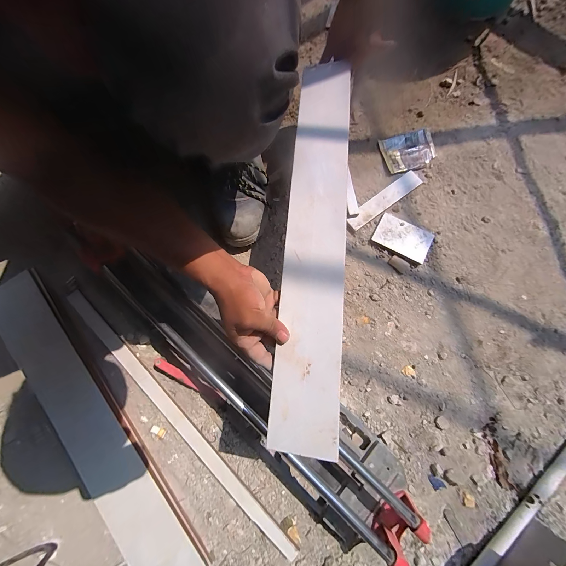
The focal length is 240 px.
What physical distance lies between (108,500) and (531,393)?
0.75m

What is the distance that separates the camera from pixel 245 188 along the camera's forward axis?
46.1 cm

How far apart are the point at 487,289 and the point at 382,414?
0.32 metres

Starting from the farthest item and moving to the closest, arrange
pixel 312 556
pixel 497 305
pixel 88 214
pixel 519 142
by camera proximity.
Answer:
pixel 519 142, pixel 497 305, pixel 312 556, pixel 88 214

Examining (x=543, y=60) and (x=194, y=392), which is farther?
(x=543, y=60)

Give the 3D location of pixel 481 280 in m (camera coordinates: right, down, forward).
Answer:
(0.398, -0.005, 0.487)

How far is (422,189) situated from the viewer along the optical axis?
534 mm

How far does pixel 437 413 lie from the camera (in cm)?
43.3

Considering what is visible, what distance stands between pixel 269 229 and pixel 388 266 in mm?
257

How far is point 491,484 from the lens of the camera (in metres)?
0.41

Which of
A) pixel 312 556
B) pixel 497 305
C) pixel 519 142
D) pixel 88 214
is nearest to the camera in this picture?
pixel 88 214

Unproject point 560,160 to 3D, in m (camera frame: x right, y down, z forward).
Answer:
(0.639, -0.283, 0.559)

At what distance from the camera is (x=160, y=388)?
0.44 m

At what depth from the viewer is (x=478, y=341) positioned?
460 millimetres

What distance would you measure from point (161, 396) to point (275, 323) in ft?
0.98

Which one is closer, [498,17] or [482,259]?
[482,259]

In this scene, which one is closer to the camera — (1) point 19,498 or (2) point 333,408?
(2) point 333,408

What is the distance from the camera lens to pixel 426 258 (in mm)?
493

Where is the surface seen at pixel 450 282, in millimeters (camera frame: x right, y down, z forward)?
(334, -1, 483)

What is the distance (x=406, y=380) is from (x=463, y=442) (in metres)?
0.14

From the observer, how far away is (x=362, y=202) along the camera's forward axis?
526mm

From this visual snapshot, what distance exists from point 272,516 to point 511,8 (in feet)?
4.50

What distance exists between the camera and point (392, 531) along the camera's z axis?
1.220ft
